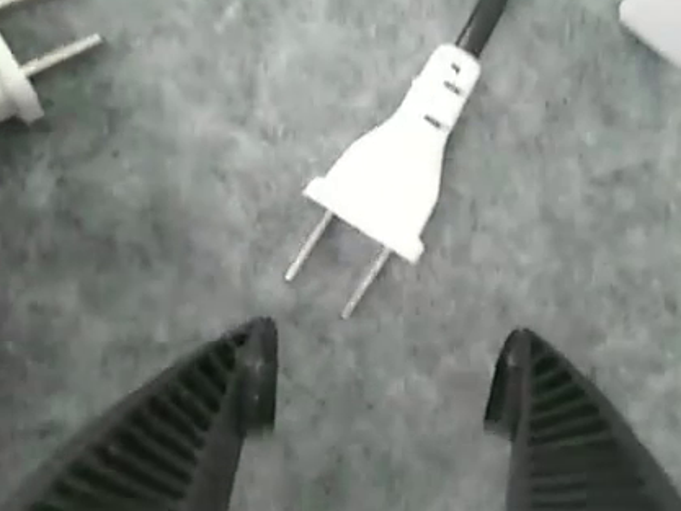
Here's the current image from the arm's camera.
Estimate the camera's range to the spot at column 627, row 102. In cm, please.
Approximately 15.1 cm.
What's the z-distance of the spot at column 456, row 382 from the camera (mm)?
142 mm.
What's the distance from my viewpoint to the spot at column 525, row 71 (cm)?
Roughly 14.7 cm.
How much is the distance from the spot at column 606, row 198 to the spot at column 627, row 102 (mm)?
Looks like 21 mm.
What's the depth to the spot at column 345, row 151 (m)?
The spot at column 345, row 151 sits about 0.138 m away.
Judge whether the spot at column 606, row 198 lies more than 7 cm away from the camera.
Yes
